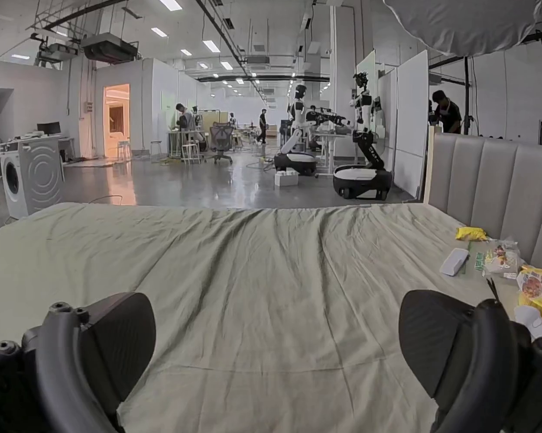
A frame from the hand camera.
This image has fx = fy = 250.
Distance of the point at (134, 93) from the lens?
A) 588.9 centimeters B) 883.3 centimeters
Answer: A
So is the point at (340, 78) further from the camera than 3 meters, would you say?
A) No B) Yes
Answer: B
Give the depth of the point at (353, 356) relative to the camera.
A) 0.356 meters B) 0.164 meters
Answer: A
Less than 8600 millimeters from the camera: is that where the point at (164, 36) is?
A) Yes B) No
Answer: A
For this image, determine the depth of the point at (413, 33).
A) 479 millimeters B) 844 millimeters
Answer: B
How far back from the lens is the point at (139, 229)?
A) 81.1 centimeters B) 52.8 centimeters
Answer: A
